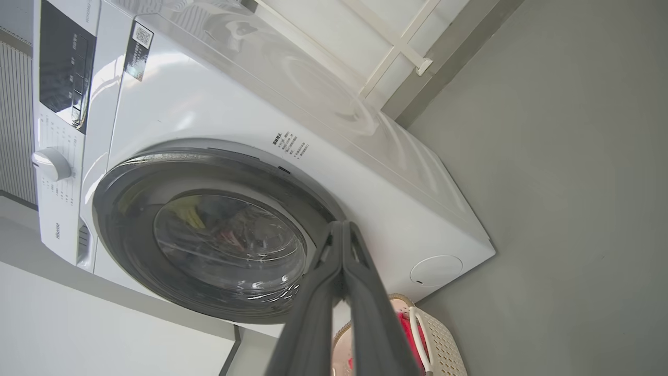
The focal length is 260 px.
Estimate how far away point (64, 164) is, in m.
0.38
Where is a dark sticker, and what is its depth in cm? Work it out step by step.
Position in the image: (140, 40)
Endpoints: (131, 75), (144, 26)
Apparent size = √((144 - 131)² + (75 - 26)²) = 51 px
Real size ≈ 6.1 cm
Depth = focal length × real size / apparent size = 260 × 6.1 / 51 = 31.1 cm
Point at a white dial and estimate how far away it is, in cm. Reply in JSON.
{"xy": [49, 161], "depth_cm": 36.9}
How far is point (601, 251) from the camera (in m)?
0.35
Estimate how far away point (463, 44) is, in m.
0.88
